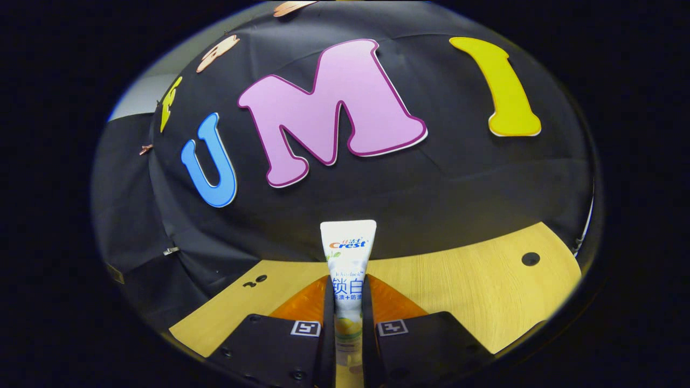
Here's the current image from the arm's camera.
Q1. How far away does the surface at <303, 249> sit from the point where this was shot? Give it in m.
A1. roughly 0.552 m

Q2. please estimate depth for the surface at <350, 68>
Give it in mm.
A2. roughly 241 mm

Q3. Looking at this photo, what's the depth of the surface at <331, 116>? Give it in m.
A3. roughly 0.296 m

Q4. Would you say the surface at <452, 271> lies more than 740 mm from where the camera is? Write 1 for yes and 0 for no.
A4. 0

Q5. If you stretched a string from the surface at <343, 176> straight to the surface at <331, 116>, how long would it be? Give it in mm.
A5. roughly 142 mm

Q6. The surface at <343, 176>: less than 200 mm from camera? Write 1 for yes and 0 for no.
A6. 0

